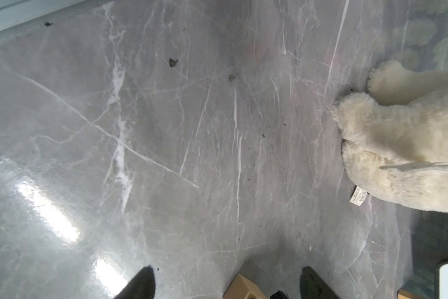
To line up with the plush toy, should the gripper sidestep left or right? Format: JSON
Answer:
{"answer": "right"}
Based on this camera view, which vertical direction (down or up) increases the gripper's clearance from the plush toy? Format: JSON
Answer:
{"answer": "down"}
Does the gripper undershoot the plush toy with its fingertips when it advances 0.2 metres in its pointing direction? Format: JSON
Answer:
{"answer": false}
